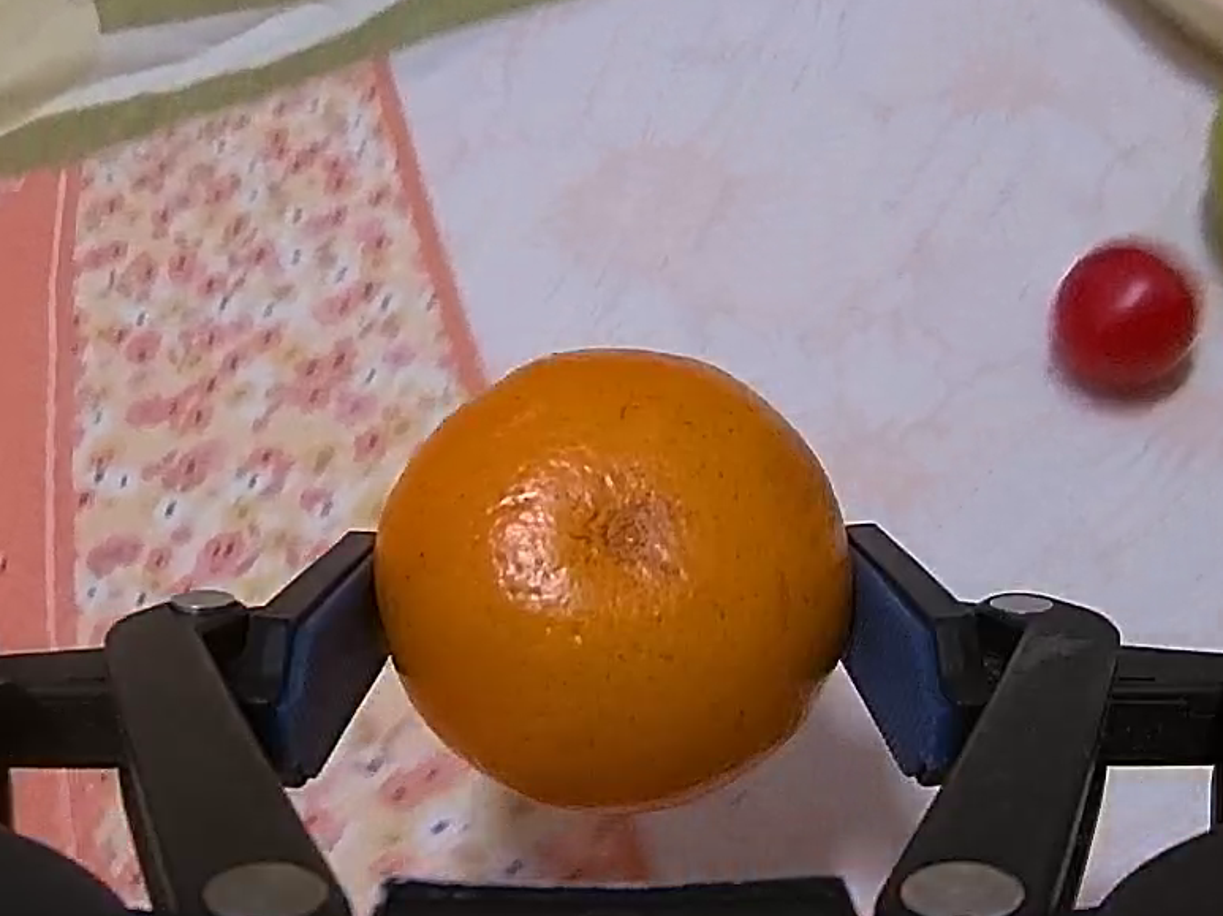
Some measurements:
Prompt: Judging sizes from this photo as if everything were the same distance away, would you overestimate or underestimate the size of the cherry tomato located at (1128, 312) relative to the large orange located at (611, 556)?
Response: underestimate

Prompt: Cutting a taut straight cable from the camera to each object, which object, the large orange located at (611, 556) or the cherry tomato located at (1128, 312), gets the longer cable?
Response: the cherry tomato

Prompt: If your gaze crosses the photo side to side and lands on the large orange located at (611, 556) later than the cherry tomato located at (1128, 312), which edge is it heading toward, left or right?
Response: left

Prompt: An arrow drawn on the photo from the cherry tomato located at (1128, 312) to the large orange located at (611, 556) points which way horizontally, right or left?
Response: left

